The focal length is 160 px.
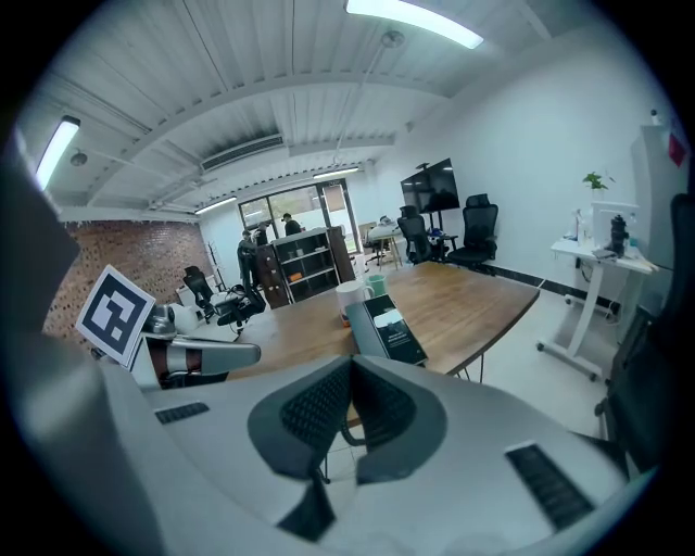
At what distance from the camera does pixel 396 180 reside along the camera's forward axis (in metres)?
3.206

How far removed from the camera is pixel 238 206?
3760 mm

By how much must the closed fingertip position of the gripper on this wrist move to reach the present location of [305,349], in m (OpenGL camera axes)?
(-0.111, -0.138, -0.297)

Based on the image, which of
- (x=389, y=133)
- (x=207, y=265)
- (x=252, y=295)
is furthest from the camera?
(x=207, y=265)

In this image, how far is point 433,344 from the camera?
31.4cm

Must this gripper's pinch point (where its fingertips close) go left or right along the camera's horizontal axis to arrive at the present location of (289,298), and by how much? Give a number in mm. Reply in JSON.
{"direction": "left", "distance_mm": 762}

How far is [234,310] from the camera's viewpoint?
1.387 m

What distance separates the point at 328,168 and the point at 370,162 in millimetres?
1171

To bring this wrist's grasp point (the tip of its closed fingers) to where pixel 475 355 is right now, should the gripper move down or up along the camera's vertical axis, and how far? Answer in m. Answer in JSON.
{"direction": "down", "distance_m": 0.104}

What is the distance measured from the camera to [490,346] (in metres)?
0.272

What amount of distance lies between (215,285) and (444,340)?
4771mm

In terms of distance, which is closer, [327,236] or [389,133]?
[327,236]

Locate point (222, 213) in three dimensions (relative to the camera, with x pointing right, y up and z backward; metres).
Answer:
(-3.518, 1.731, -3.648)

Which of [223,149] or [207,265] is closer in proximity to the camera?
[223,149]

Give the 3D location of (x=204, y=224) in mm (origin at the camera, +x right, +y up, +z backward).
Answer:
(-4044, 1452, -3541)

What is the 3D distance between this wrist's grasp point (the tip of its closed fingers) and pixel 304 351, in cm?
34.0

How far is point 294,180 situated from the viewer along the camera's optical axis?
151.62 inches

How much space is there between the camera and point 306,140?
2412 millimetres

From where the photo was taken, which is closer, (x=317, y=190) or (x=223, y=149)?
(x=223, y=149)

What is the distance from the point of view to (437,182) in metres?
1.909

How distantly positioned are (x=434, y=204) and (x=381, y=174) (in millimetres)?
2280

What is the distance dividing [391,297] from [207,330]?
302.5cm

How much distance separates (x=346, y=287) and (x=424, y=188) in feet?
7.995

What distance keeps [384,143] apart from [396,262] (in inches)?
98.32

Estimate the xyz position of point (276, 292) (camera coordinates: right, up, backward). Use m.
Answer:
(-0.905, -0.196, -1.891)

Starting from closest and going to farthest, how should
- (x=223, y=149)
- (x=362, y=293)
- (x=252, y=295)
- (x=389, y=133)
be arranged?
(x=362, y=293) → (x=252, y=295) → (x=223, y=149) → (x=389, y=133)

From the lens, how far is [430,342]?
1.062ft
